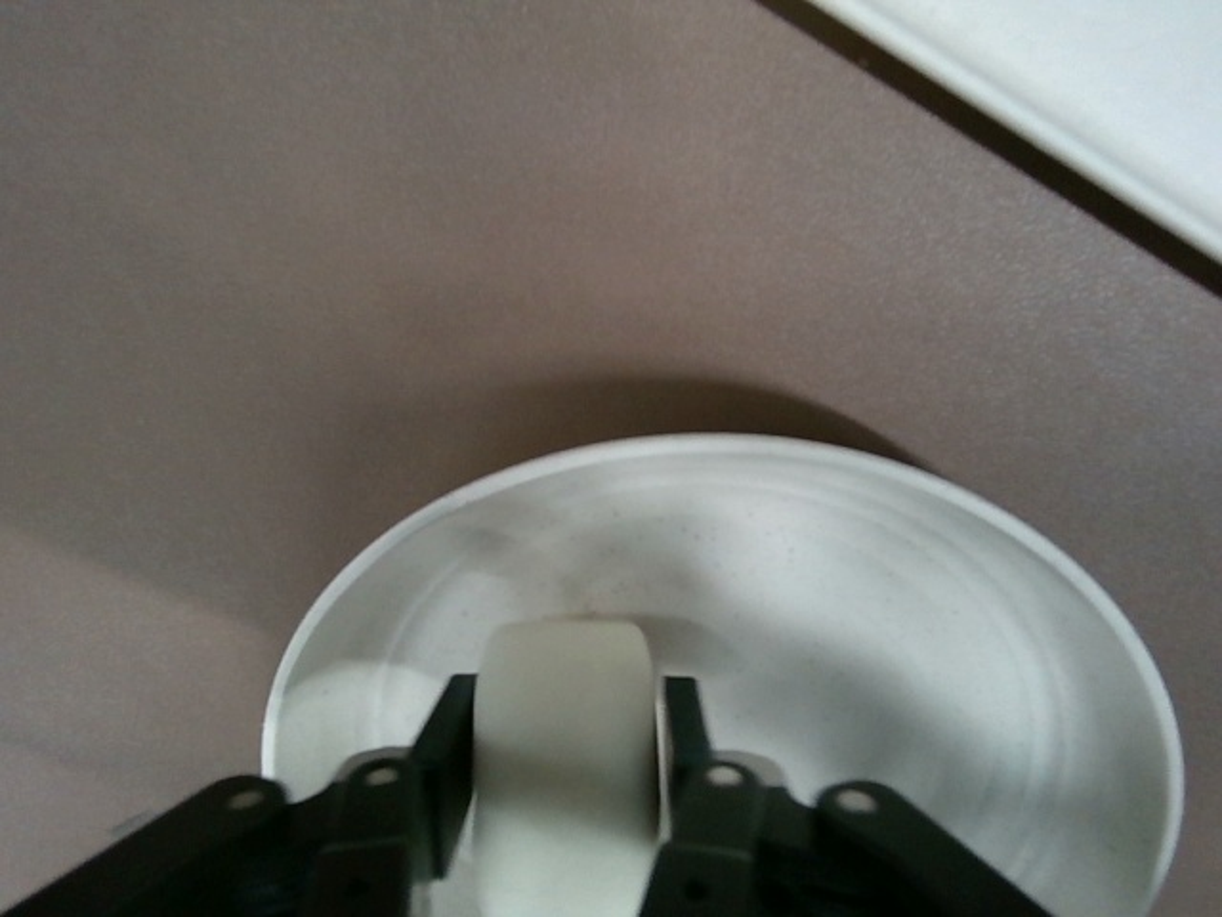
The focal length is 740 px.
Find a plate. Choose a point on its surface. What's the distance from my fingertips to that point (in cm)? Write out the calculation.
Where the fingertips would meet: at (570, 746), depth ≈ 16.4 cm
Plate: at (871, 625), depth ≈ 15.3 cm
Forward = object depth - fingertip depth = 15.3 - 16.4 = -1.1 cm
Right of the fingertips ≈ 6.3 cm
Down from the fingertips ≈ -2.9 cm
Distance = sqrt(forward^2 + right^2 + down^2) = sqrt((-1.1)^2 + 6.3^2 + (-2.9)^2) = 7.0 cm
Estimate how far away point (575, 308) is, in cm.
14.3
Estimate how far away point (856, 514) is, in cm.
14.3
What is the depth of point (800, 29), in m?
0.12
